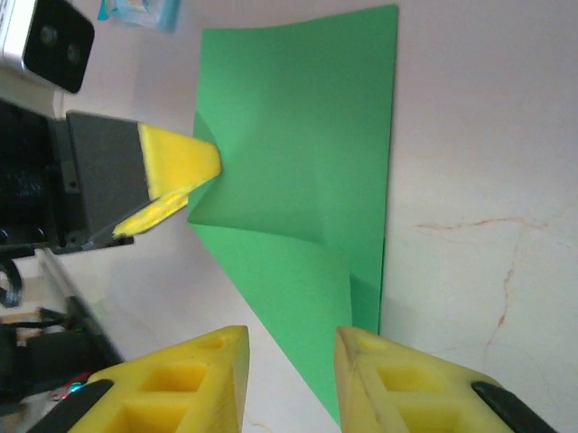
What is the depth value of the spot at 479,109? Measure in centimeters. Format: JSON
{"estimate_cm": 12.9}
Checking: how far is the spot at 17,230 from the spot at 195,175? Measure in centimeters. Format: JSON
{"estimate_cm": 8.0}
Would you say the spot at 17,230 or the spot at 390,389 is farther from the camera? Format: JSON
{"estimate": "spot at 17,230"}
